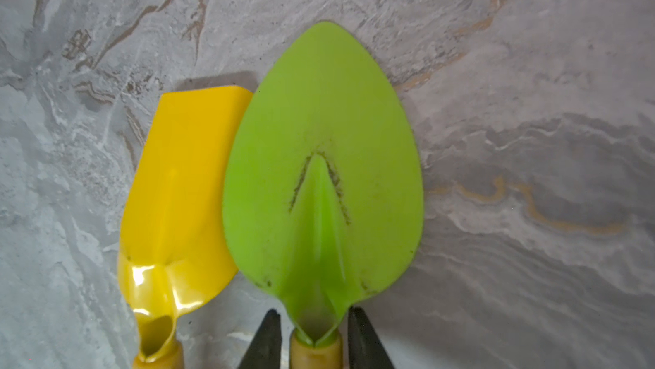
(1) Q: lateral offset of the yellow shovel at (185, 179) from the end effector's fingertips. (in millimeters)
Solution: Left 52mm
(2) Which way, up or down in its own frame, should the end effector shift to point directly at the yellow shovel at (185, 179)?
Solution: Up
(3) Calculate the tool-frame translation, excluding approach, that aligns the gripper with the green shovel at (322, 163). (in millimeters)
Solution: Right 1mm, then up 49mm
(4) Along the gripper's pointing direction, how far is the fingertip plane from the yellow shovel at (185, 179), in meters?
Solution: ~0.032m
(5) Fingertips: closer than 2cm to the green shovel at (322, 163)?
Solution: No
